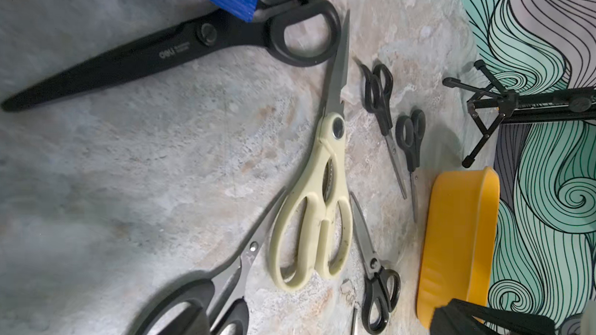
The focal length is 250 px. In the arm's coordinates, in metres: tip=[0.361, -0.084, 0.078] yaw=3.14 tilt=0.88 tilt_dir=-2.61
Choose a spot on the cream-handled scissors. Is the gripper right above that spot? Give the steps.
Cream-handled scissors: pixel (327, 197)
Spot straight below the gripper: (233, 267)
Error right in the image ~ 0.074 m
Error up in the image ~ 0.030 m
Image right, in the arm's axes = (cos(yaw), sin(yaw)) = (cos(3.14), sin(3.14)) = (-1.000, 0.002)
Image up, in the arm's axes = (-sin(yaw), cos(yaw)) = (-0.002, -1.000)
Move = error right * image right + error up * image up = 0.074 * (-1.000, 0.002) + 0.030 * (-0.002, -1.000) = (-0.074, -0.030) m
Goal = tip + move = (0.361, -0.084) + (-0.074, -0.030) = (0.287, -0.114) m
Length of the move = sqrt((-0.074)**2 + (-0.030)**2) = 0.080 m
Lined up (within 0.02 m)? 0.080 >= 0.02, so no
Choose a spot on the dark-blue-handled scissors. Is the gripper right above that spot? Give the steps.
Dark-blue-handled scissors: pixel (376, 99)
Spot straight below the gripper: (233, 267)
Error right in the image ~ 0.142 m
Error up in the image ~ 0.110 m
Image right, in the arm's axes = (cos(yaw), sin(yaw)) = (cos(3.14), sin(3.14)) = (-1.000, 0.002)
Image up, in the arm's axes = (-sin(yaw), cos(yaw)) = (-0.002, -1.000)
Move = error right * image right + error up * image up = 0.142 * (-1.000, 0.002) + 0.110 * (-0.002, -1.000) = (-0.142, -0.110) m
Goal = tip + move = (0.361, -0.084) + (-0.142, -0.110) = (0.219, -0.194) m
Length of the move = sqrt((-0.142)**2 + (-0.110)**2) = 0.180 m
Lined up (within 0.02 m)? 0.180 >= 0.02, so no
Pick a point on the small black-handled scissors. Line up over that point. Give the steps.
Small black-handled scissors: pixel (381, 296)
Spot straight below the gripper: (233, 267)
Error right in the image ~ 0.164 m
Error up in the image ~ -0.080 m
Image right, in the arm's axes = (cos(yaw), sin(yaw)) = (cos(3.14), sin(3.14)) = (-1.000, 0.002)
Image up, in the arm's axes = (-sin(yaw), cos(yaw)) = (-0.002, -1.000)
Move = error right * image right + error up * image up = 0.164 * (-1.000, 0.002) + (-0.080) * (-0.002, -1.000) = (-0.164, 0.080) m
Goal = tip + move = (0.361, -0.084) + (-0.164, 0.080) = (0.197, -0.004) m
Length of the move = sqrt((-0.164)**2 + 0.080**2) = 0.182 m
Lined up before moving (within 0.02 m)? 0.182 >= 0.02, so no
